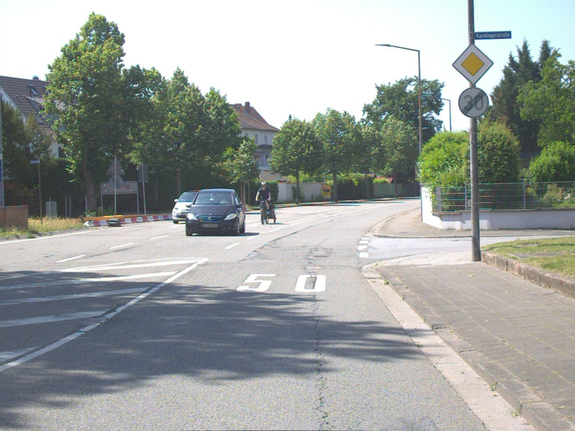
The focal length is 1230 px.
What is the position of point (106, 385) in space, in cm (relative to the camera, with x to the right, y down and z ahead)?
(-146, 137, 992)

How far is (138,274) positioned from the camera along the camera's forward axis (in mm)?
23765

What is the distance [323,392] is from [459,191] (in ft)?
105

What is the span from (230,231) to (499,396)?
31690 millimetres

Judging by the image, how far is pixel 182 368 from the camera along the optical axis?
1091 centimetres

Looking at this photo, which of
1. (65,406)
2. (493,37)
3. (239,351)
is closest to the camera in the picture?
(65,406)

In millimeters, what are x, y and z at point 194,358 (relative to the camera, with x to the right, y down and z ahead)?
(-873, 1334, 11537)

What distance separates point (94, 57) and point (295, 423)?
59.5m

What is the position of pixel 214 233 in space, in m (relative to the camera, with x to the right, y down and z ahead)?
(-2.45, 0.59, 41.13)

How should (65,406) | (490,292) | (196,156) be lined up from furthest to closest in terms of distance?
(196,156)
(490,292)
(65,406)

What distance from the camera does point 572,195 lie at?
40.4m

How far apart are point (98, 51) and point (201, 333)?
181ft

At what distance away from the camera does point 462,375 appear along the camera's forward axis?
35.3 feet

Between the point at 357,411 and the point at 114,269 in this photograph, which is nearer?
the point at 357,411

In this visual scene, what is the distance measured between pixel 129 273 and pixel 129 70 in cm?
4332

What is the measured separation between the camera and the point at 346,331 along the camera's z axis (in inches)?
553

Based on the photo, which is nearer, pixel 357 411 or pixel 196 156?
pixel 357 411

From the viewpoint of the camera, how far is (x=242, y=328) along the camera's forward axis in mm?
14149

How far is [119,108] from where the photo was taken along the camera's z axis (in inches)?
2667

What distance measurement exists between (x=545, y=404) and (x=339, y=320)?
6.64 metres

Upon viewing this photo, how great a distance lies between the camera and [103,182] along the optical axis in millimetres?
68700

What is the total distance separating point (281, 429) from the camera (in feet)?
26.7

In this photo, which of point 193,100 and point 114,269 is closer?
point 114,269
